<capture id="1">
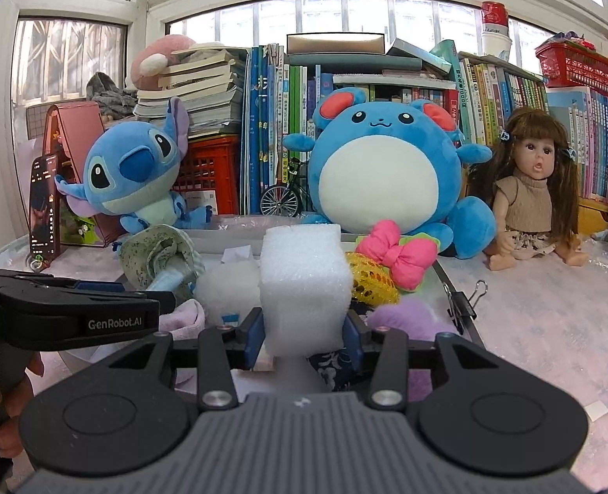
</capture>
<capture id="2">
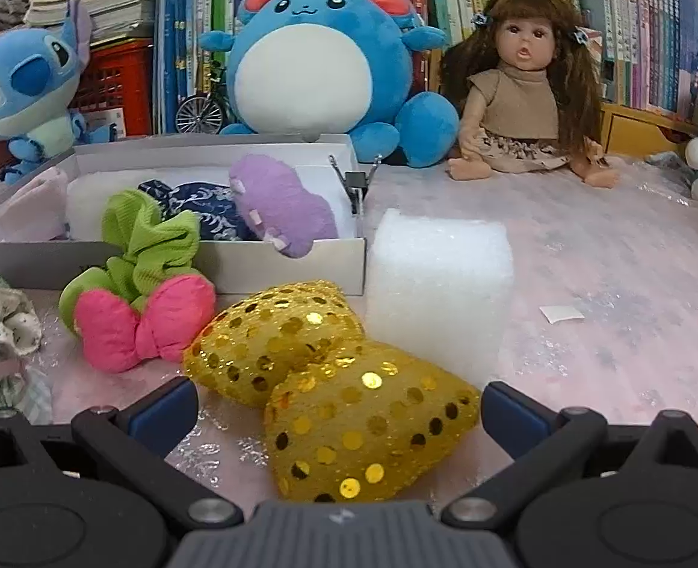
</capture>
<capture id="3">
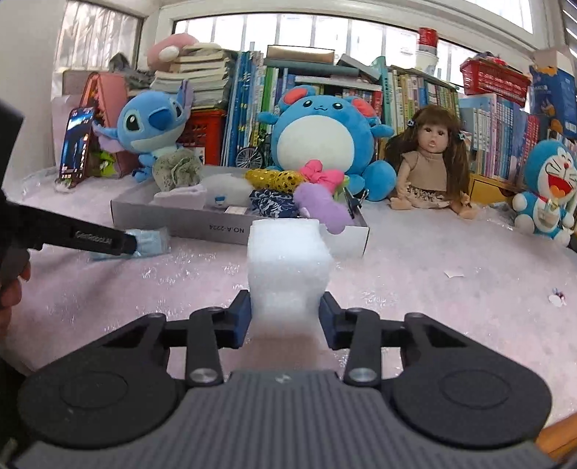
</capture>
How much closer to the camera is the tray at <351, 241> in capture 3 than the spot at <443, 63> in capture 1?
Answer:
8.7 cm
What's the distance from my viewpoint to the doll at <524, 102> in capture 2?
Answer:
44.2 cm
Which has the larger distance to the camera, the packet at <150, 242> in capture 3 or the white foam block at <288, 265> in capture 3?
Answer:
the packet
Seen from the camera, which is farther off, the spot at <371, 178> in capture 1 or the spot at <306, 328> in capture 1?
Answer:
the spot at <371, 178> in capture 1
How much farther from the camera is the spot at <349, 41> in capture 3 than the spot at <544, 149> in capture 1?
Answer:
44.2 cm
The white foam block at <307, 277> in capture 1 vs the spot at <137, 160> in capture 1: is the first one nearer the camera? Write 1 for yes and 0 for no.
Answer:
1
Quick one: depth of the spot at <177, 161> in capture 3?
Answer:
36.0 cm
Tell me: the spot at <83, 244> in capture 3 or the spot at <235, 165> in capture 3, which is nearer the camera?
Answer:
the spot at <83, 244> in capture 3
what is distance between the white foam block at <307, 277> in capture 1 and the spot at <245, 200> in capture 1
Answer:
38.6 cm
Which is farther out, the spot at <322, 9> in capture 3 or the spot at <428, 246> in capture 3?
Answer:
the spot at <322, 9> in capture 3
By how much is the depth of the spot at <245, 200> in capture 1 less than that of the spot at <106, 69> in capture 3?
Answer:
7.8 cm
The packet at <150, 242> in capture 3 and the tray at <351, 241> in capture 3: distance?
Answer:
20.3 cm
